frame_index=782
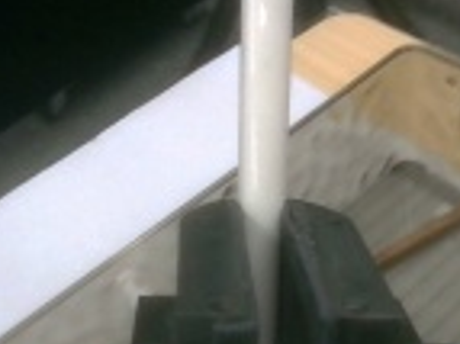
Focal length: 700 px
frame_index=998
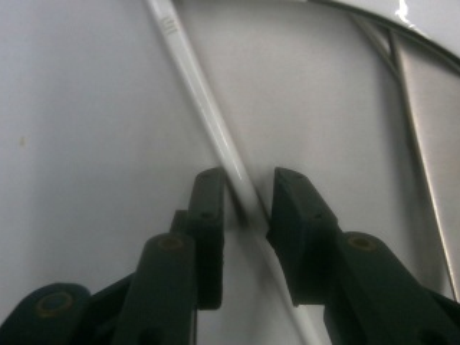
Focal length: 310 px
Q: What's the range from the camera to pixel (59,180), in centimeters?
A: Maybe 10.8 cm.
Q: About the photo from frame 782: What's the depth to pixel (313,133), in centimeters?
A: Pixel (313,133) sits about 31.9 cm away.
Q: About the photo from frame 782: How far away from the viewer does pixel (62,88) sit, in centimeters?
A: Approximately 143.7 cm.
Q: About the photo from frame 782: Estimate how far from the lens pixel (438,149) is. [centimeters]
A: Pixel (438,149) sits about 36.7 cm away.
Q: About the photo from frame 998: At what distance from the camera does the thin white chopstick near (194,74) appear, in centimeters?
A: I'd say 10.5 cm.
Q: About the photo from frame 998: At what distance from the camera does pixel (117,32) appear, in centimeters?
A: Its depth is about 10.2 cm.
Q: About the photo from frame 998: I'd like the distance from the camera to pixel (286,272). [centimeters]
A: Around 8.0 cm.
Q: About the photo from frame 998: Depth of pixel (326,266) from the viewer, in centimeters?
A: The depth is 7.3 cm.
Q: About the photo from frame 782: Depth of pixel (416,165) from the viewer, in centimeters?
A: Pixel (416,165) sits about 38.1 cm away.
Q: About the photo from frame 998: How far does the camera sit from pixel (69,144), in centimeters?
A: Maybe 10.7 cm.
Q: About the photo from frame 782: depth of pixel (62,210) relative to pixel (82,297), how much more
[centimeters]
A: I'd say 13.5 cm.
